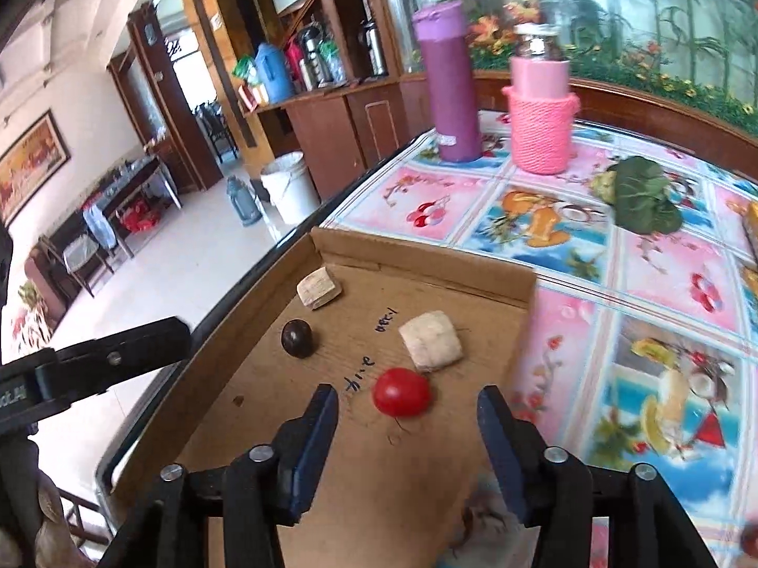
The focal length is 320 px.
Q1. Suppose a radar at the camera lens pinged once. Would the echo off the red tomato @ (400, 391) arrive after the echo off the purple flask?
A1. no

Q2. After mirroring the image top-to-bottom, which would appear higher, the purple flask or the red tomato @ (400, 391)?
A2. the red tomato

